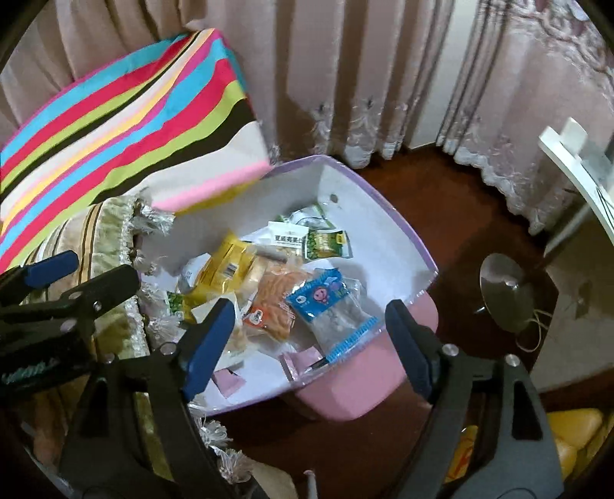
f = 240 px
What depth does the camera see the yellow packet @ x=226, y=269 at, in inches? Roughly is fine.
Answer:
13 inches
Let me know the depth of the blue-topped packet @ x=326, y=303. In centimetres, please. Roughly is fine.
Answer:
29 centimetres
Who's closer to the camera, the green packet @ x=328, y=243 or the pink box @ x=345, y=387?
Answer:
The pink box
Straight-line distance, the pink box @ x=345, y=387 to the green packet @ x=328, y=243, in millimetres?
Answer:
226 millimetres
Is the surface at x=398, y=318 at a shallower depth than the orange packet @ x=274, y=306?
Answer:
Yes
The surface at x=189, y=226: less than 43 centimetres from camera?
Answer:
Yes
